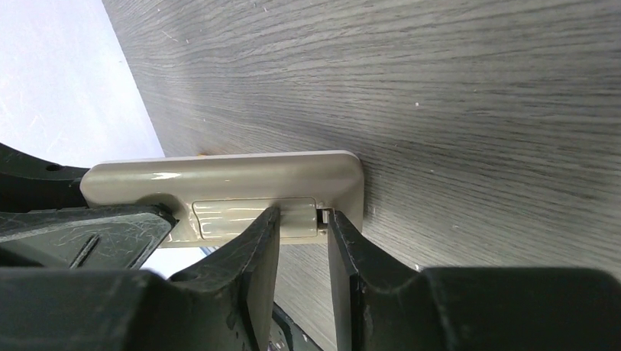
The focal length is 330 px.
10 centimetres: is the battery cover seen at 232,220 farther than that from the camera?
yes
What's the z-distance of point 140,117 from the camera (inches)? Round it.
~23 inches
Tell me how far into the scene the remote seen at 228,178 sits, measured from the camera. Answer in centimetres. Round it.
~15 centimetres
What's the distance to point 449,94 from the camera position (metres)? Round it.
~0.11 metres
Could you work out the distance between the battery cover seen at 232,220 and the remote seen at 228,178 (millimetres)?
~21 millimetres
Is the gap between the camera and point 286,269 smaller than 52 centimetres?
yes
